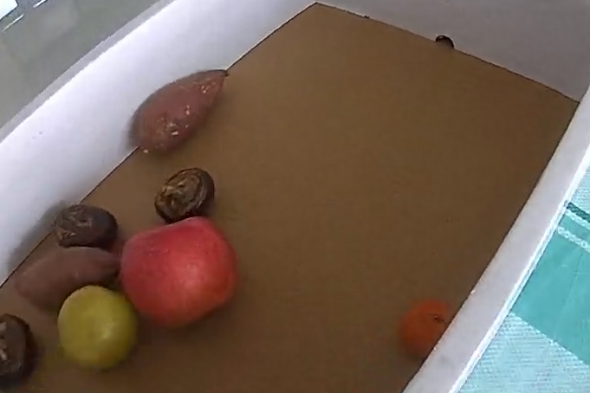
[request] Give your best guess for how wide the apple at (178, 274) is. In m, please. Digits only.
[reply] 0.067
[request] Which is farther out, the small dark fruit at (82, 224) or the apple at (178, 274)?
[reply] small dark fruit
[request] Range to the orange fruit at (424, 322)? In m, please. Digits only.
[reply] 0.281
